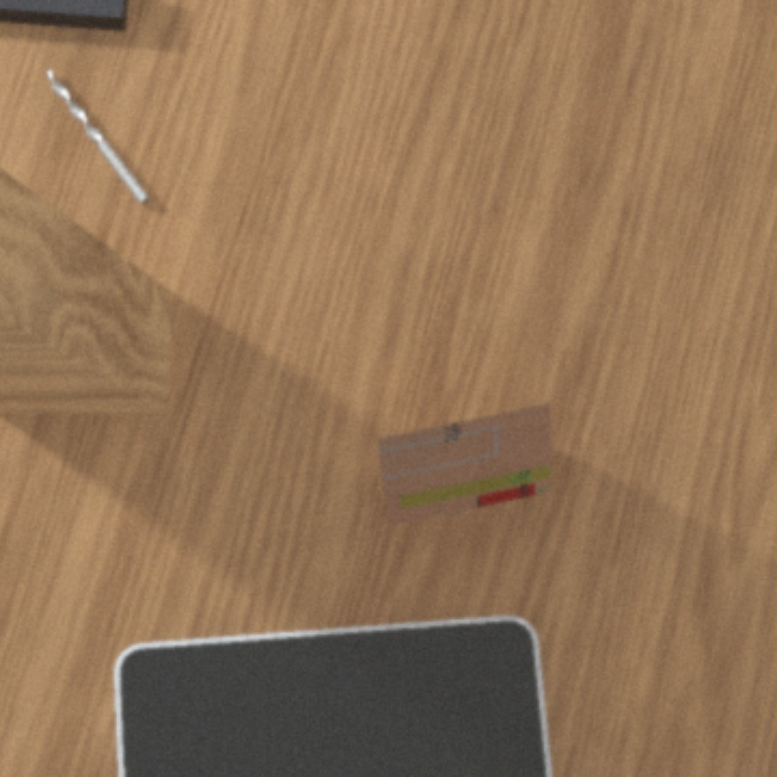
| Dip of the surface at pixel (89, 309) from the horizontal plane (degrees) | 72 |
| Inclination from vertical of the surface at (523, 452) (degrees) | 21 |
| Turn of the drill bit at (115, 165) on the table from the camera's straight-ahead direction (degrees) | 40 |
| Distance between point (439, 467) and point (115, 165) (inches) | 7.0 |
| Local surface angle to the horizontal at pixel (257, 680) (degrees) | 0 |
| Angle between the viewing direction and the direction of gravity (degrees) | 15 |
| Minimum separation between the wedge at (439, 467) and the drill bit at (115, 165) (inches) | 5.5 |
